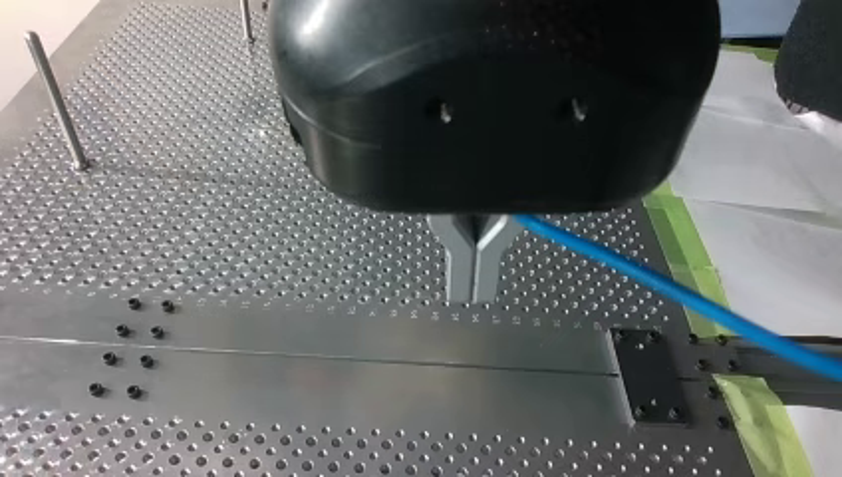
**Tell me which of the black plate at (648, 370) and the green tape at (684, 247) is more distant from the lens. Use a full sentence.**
Between the green tape at (684, 247) and the black plate at (648, 370), the one that lies farther from the camera is the green tape.

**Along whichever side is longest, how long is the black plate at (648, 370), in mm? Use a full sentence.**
The physical length of the black plate at (648, 370) comes to roughly 95mm.

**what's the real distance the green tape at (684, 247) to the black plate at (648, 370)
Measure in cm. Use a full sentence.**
Between the green tape at (684, 247) and the black plate at (648, 370), the distance is 19.1cm.

